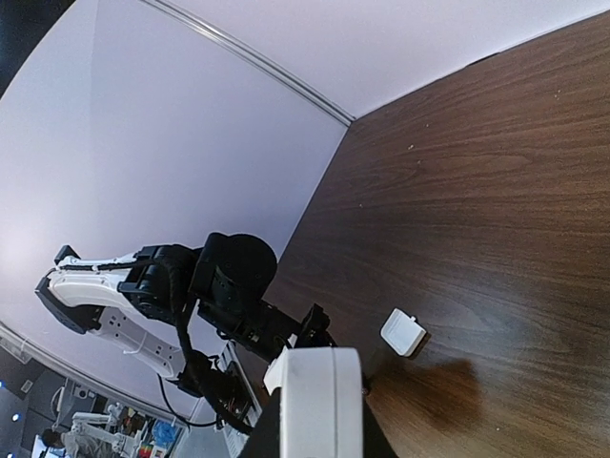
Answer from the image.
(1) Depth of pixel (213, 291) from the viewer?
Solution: 29 cm
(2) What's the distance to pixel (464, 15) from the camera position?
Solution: 42 cm
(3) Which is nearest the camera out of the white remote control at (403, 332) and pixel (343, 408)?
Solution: pixel (343, 408)
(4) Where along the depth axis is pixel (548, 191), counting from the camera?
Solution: 25 cm
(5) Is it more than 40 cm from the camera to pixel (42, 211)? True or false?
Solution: true
